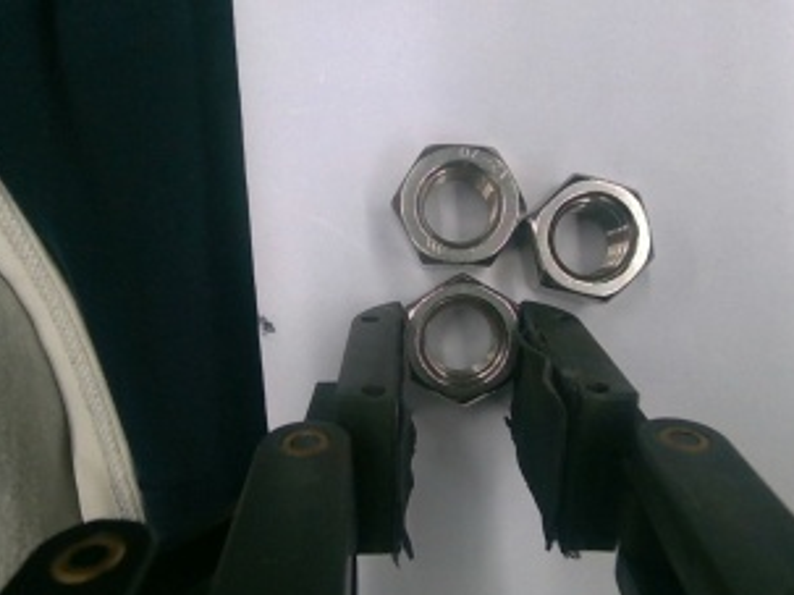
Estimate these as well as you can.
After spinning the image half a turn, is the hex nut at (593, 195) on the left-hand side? yes
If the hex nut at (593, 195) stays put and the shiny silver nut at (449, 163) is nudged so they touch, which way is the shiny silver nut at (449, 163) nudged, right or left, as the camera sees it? right
